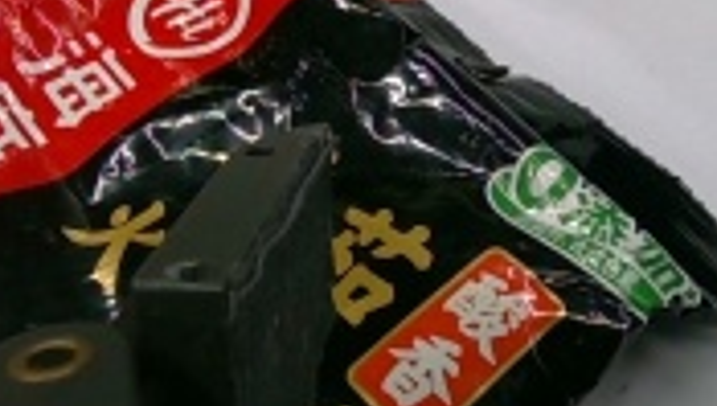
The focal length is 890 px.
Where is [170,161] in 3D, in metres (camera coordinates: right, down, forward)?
(-0.034, -0.008, 0.171)

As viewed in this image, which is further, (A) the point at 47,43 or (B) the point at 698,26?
(B) the point at 698,26

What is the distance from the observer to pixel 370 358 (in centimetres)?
14.0

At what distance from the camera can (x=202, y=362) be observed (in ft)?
0.237

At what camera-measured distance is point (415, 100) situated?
0.167 metres

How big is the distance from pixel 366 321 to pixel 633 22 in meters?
0.130

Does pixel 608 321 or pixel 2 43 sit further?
pixel 2 43

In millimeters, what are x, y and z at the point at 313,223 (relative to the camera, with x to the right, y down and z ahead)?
(-4, 2, 92)

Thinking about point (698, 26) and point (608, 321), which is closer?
point (608, 321)

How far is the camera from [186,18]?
0.610 feet

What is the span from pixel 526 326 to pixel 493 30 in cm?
10.9

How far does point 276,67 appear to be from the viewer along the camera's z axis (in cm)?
17.6

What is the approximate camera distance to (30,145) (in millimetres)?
174

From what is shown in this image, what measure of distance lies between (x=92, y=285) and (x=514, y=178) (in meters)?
0.074

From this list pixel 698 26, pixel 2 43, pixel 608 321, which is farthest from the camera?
pixel 698 26

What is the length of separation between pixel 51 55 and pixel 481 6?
0.108 metres

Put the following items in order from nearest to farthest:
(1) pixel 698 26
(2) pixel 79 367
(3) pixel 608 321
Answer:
(2) pixel 79 367 → (3) pixel 608 321 → (1) pixel 698 26

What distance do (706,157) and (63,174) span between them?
0.457ft

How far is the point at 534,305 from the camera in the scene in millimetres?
141

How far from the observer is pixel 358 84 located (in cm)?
17.0

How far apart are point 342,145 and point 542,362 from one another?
5.5cm

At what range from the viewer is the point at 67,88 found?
0.180m

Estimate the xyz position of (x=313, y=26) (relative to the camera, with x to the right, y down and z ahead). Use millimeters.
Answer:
(-8, -35, 177)
